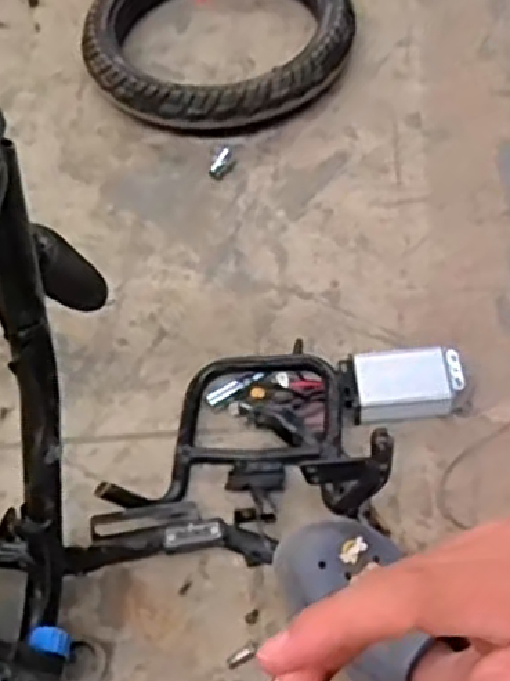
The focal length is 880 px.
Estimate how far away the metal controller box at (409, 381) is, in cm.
94.9
